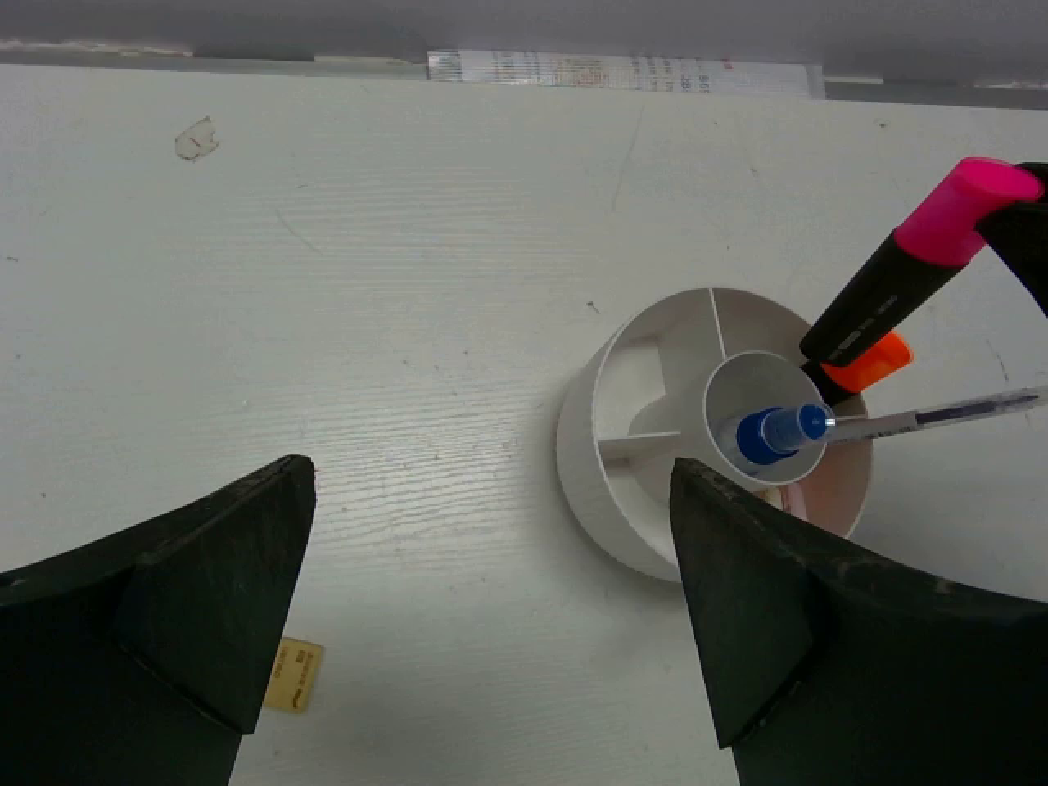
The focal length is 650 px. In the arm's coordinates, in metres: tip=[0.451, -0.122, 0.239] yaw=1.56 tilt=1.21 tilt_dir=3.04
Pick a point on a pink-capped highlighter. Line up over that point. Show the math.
Pink-capped highlighter: pixel (937, 241)
Going straight down, the gripper lands at: (415, 549)
Error right in the picture ≈ 0.150 m
Error up in the picture ≈ 0.086 m
Picture right, in the arm's axes = (cos(yaw), sin(yaw)) = (cos(1.56), sin(1.56)) = (0.011, 1.000)
Picture up, in the arm's axes = (-sin(yaw), cos(yaw)) = (-1.000, 0.011)
Move = error right × picture right + error up × picture up = 0.150 × (0.011, 1.000) + 0.086 × (-1.000, 0.011) = (-0.084, 0.151) m
Goal = tip + move = (0.451, -0.122) + (-0.084, 0.151) = (0.367, 0.029) m
Distance to move = √((-0.084)² + 0.151²) = 0.173 m
Already lined up (within 0.02 m)? 0.173 ≥ 0.02, so no
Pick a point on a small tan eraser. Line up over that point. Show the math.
Small tan eraser: pixel (297, 664)
Going straight down, the gripper lands at: (415, 549)
Error right in the picture ≈ -0.057 m
Error up in the picture ≈ -0.059 m
Picture right, in the arm's axes = (cos(yaw), sin(yaw)) = (cos(1.56), sin(1.56)) = (0.011, 1.000)
Picture up, in the arm's axes = (-sin(yaw), cos(yaw)) = (-1.000, 0.011)
Move = error right × picture right + error up × picture up = -0.057 × (0.011, 1.000) + (-0.059) × (-1.000, 0.011) = (0.058, -0.058) m
Goal = tip + move = (0.451, -0.122) + (0.058, -0.058) = (0.509, -0.180) m
Distance to move = √(0.058² + (-0.058)²) = 0.082 m
Already lined up (within 0.02 m)? 0.082 ≥ 0.02, so no
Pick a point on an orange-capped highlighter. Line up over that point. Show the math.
Orange-capped highlighter: pixel (839, 383)
Going straight down, the gripper lands at: (415, 549)
Error right in the picture ≈ 0.197 m
Error up in the picture ≈ 0.076 m
Picture right, in the arm's axes = (cos(yaw), sin(yaw)) = (cos(1.56), sin(1.56)) = (0.011, 1.000)
Picture up, in the arm's axes = (-sin(yaw), cos(yaw)) = (-1.000, 0.011)
Move = error right × picture right + error up × picture up = 0.197 × (0.011, 1.000) + 0.076 × (-1.000, 0.011) = (-0.074, 0.198) m
Goal = tip + move = (0.451, -0.122) + (-0.074, 0.198) = (0.377, 0.076) m
Distance to move = √((-0.074)² + 0.198²) = 0.211 m
Already lined up (within 0.02 m)? 0.211 ≥ 0.02, so no
